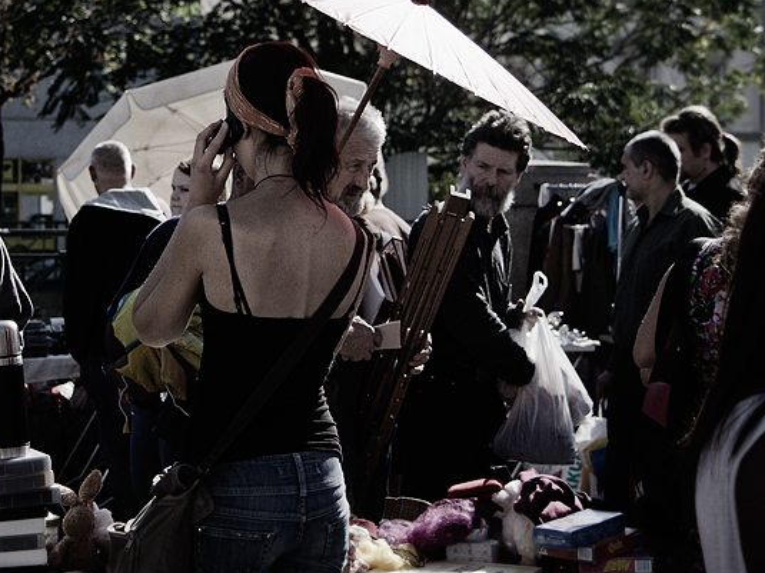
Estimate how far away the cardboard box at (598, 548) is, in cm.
370.7
